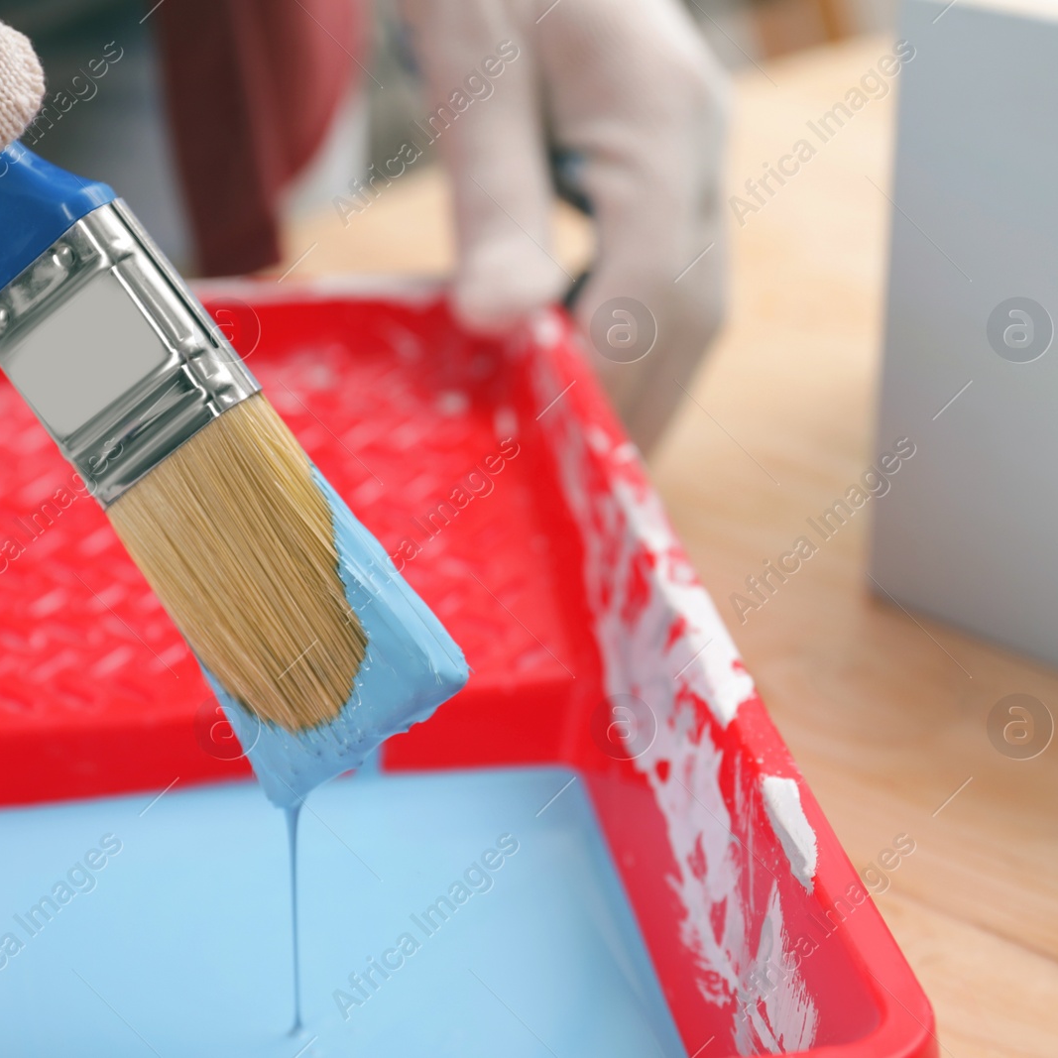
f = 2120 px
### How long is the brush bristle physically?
Looks like 58 mm.

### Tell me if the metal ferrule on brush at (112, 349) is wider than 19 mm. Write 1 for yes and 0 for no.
1

